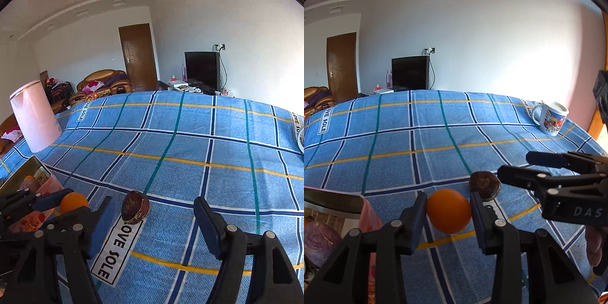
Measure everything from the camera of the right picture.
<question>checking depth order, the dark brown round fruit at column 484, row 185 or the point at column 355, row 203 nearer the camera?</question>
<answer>the point at column 355, row 203</answer>
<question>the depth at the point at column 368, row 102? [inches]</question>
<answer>about 12 inches</answer>
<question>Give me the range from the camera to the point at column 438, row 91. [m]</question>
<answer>about 0.36 metres</answer>
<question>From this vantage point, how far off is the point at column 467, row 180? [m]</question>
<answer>about 0.20 metres</answer>
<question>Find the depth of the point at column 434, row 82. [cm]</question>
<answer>about 156 centimetres</answer>
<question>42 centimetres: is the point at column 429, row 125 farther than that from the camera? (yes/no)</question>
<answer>no</answer>
